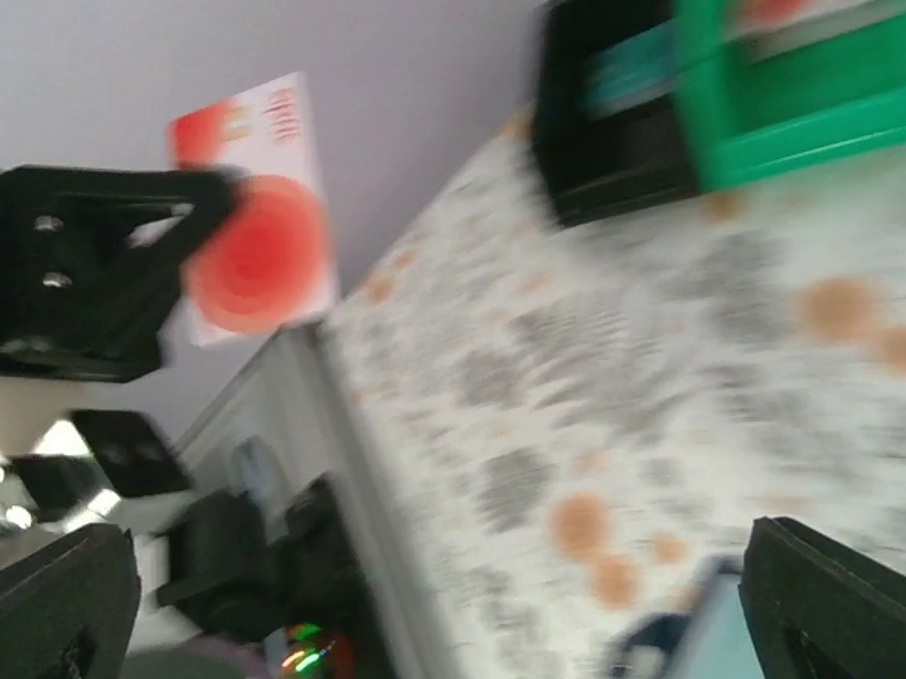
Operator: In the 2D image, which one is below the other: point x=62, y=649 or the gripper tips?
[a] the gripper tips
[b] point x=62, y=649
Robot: [b] point x=62, y=649
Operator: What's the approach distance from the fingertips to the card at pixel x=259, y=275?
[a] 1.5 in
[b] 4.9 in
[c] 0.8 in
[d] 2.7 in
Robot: [b] 4.9 in
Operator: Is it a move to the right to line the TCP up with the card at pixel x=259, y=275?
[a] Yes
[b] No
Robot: [b] No
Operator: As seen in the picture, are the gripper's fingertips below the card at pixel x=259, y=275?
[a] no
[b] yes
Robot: [b] yes
